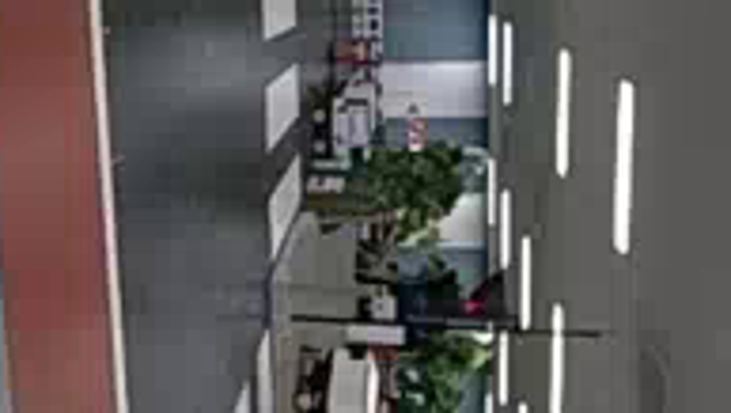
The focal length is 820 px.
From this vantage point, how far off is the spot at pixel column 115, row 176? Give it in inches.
Approximately 126.8 in.
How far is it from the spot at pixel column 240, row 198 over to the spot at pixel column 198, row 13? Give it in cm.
~155.9 cm
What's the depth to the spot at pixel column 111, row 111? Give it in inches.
The depth is 124.7 in.
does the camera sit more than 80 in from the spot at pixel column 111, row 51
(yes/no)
yes
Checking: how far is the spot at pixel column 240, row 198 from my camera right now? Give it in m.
About 5.650 m.
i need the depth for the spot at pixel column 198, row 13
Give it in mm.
About 4488 mm from the camera.
